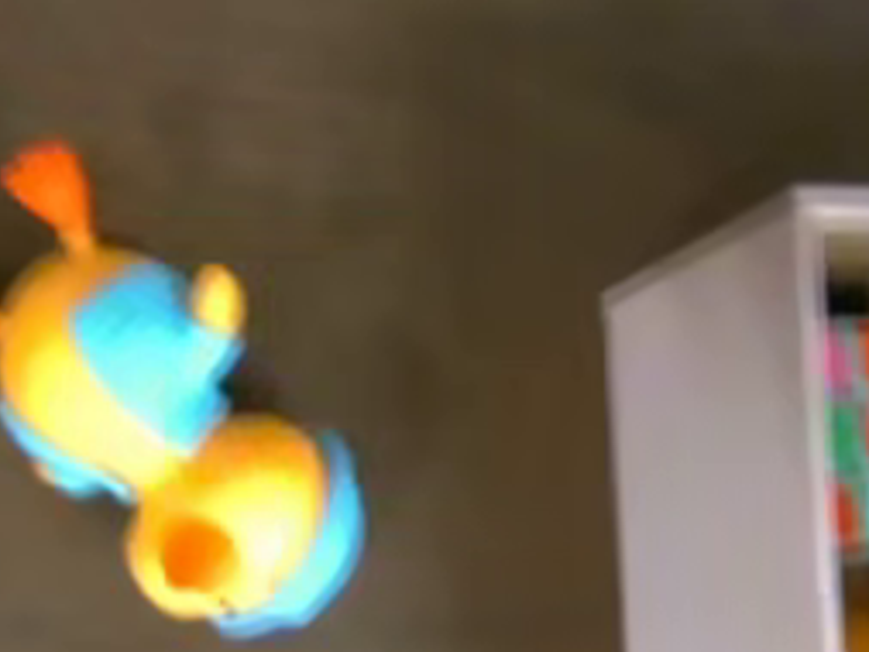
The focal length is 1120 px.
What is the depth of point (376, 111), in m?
0.318
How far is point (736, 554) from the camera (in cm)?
25.4
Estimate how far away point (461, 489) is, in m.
0.313
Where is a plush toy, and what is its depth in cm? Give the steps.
Pixel: (104, 338)
Edges: (38, 261), (330, 598)
Span in the image = √((330 − 38)² + (598 − 261)²) = 446 px
True span ≈ 10.4 cm
Depth = focal length × true span ÷ span in the image = 1120 × 10.4 ÷ 446 = 26.1 cm
